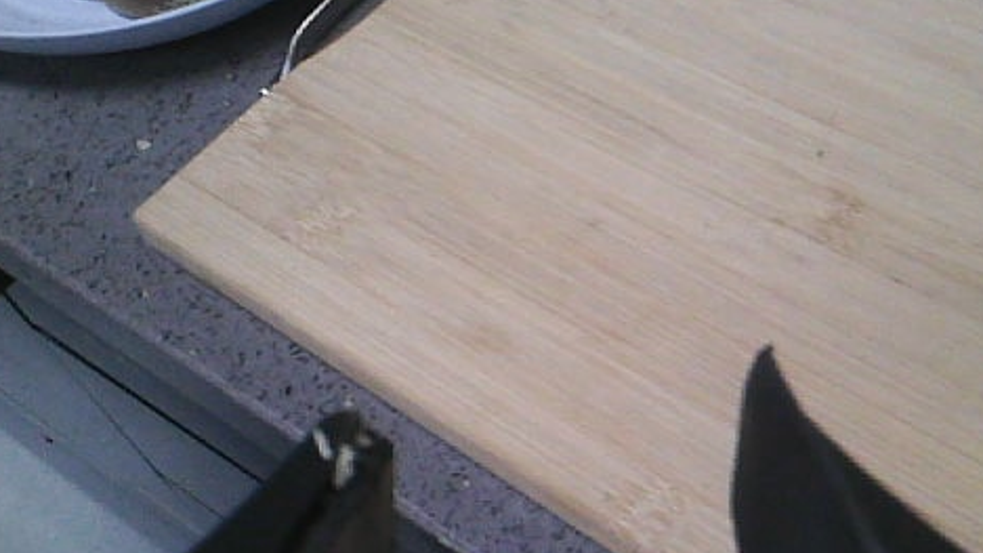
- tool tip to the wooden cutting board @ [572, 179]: 21.9cm.
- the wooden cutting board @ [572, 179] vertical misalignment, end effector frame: Down by 4.1cm.
